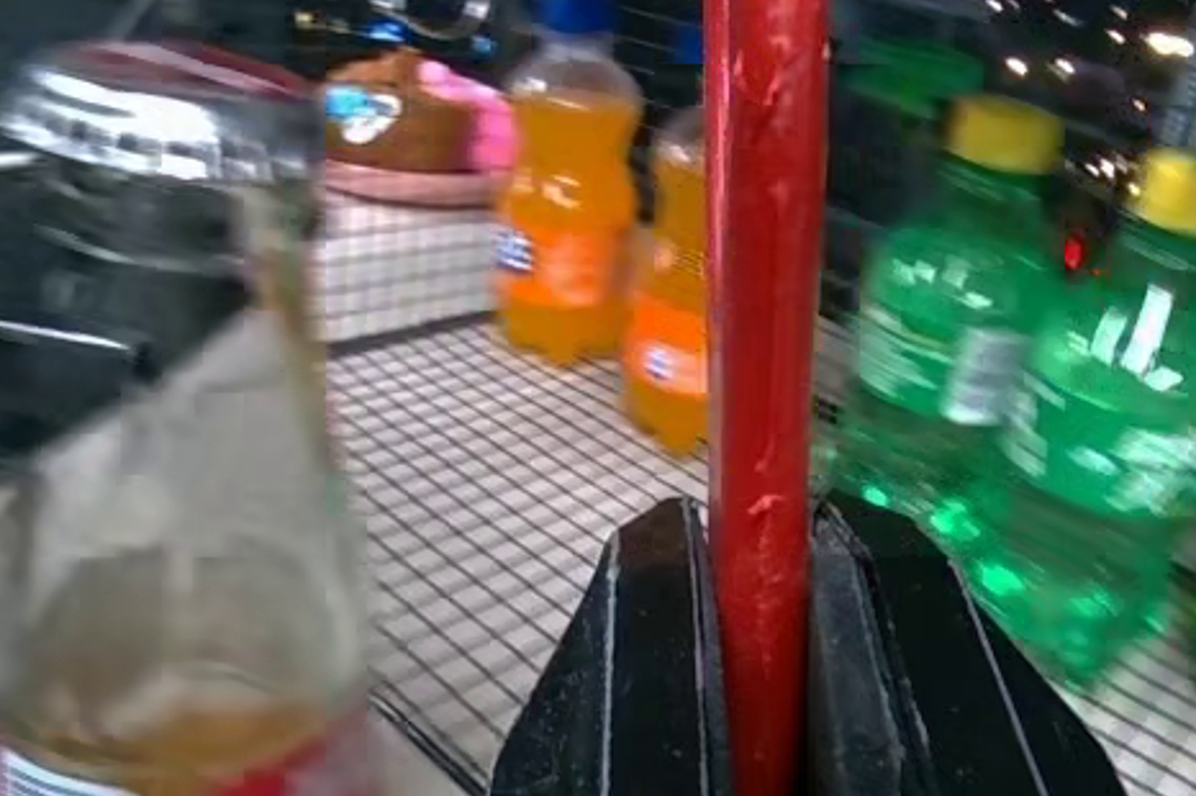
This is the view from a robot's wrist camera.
Input: Length of the cap at pixel [1004, 137], in millimetres? Just the number.
Output: 32
Input: I'm about to grab the cap at pixel [1004, 137]. How wide is it, in millimetres? Just the number.
Output: 19
Input: Compute the depth of the cap at pixel [1004, 137] in camera coordinates. [millimetres] Just the number.
Output: 297
Input: Checking: how far is the bottle at pixel [578, 101] from my camera right now, in millimetres? Just the number.
Output: 424
Input: I need the actual distance from the cap at pixel [1004, 137] to the bottle at pixel [578, 101], not the on-screen one. [millimetres] Just the number.
Output: 191
